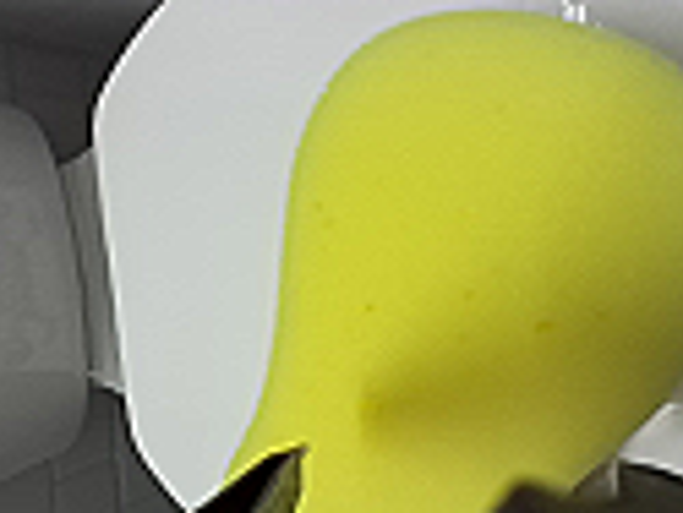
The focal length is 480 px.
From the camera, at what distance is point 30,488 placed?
595mm

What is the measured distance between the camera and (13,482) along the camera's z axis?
22.88 inches

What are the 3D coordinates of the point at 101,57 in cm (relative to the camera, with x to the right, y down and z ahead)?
(-30.6, -25.5, 63.3)

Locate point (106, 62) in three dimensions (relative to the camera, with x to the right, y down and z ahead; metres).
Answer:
(-0.301, -0.250, 0.637)

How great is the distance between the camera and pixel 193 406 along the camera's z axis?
0.32 m

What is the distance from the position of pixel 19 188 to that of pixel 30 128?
0.06 metres

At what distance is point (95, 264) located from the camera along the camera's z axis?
1.508ft

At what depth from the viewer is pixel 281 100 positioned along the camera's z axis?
22.9cm

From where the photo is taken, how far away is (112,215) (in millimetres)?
345

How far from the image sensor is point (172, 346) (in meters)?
0.32

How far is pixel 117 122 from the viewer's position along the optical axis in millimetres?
324

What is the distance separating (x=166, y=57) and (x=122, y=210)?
11.1cm

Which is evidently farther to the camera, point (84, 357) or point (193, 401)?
point (84, 357)

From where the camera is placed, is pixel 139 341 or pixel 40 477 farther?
pixel 40 477

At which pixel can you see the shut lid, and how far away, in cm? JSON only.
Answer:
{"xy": [188, 275], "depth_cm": 30.2}

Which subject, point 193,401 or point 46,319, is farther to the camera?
point 46,319

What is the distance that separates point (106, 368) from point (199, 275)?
246 mm

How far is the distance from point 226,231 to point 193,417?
0.434ft

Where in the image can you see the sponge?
(516,248)
